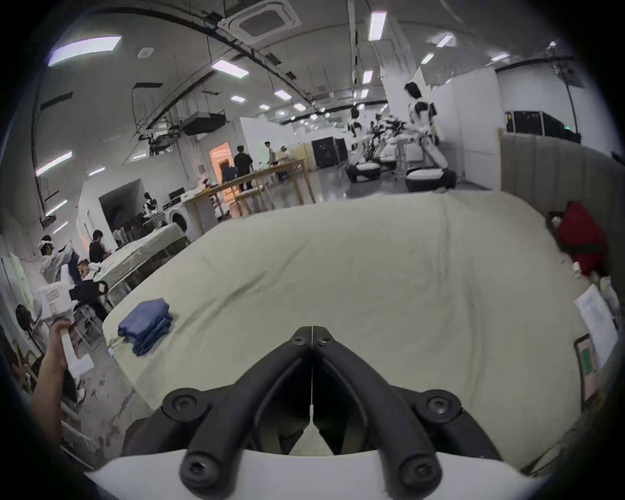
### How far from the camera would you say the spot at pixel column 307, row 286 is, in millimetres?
438mm

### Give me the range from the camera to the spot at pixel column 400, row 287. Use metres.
0.360m

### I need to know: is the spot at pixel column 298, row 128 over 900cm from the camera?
no

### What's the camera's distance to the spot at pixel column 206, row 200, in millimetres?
2571mm

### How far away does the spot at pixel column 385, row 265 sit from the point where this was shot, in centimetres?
43.6cm

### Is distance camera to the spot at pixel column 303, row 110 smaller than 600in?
yes

